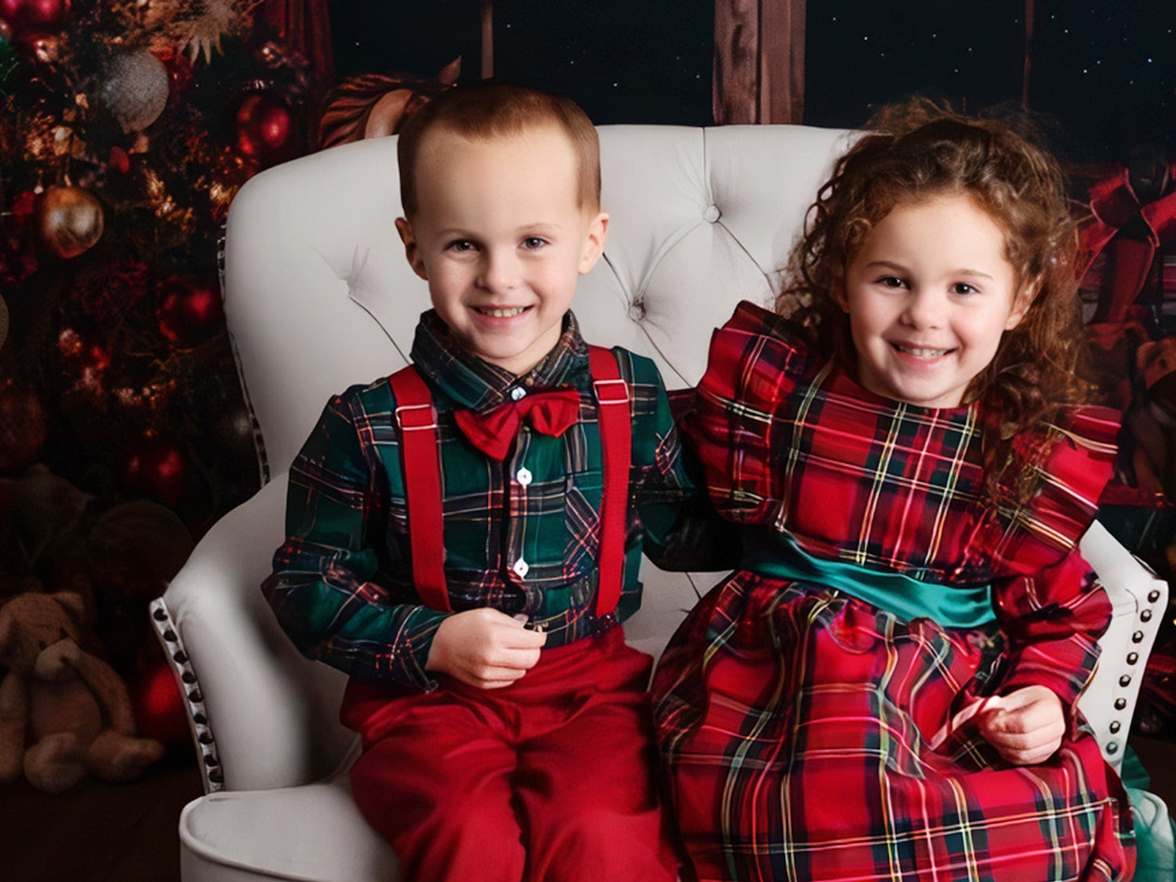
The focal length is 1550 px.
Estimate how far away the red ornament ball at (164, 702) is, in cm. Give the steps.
Opposite edges: (151, 663), (166, 744)
Physical size ≈ 12.1 cm
Size in pixels = √((166 − 151)² + (744 − 663)²) = 82 px
Depth = focal length × physical size ÷ size in pixels = 1550 × 12.1 ÷ 82 = 228.7 cm
